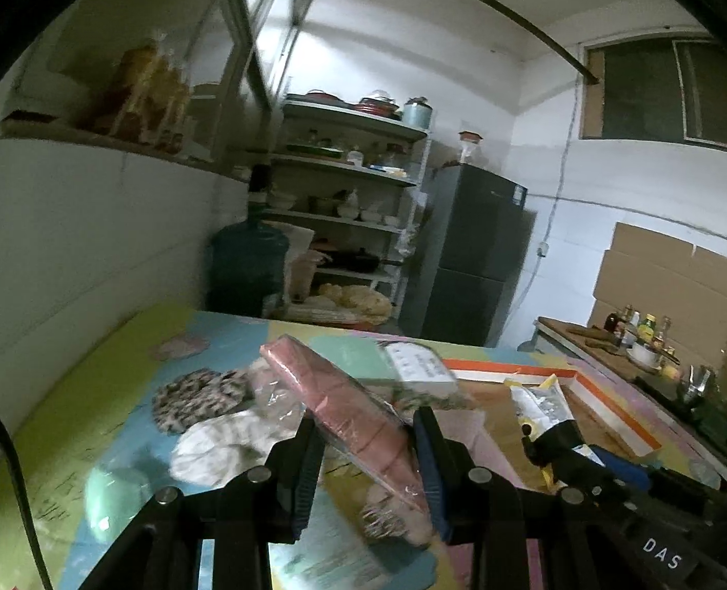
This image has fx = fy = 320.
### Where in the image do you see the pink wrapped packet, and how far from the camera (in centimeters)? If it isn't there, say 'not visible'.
(344,401), 10.4 cm

